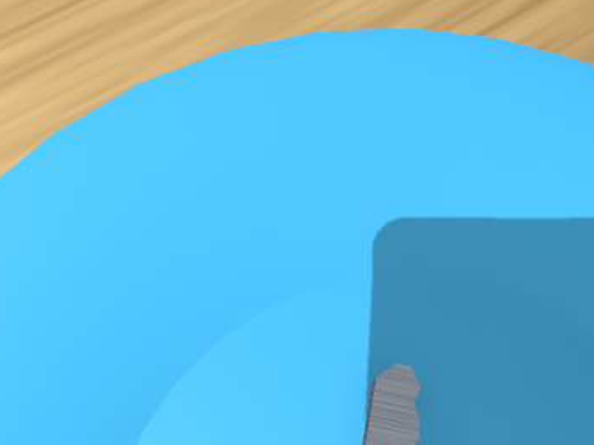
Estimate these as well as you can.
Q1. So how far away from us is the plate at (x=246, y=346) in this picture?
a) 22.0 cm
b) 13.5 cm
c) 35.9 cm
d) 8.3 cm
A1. b

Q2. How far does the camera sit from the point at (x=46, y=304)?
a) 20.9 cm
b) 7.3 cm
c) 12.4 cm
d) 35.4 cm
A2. c

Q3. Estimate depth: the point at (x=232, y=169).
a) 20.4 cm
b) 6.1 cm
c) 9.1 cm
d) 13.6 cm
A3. d

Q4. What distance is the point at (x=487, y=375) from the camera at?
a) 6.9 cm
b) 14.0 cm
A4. b

